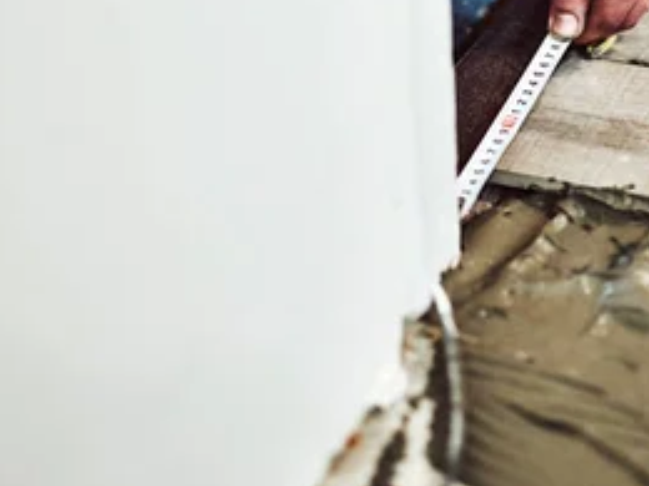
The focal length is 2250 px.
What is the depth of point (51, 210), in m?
0.829
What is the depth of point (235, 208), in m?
0.878
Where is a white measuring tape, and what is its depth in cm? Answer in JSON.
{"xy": [507, 123], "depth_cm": 117.0}
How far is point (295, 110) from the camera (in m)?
0.897
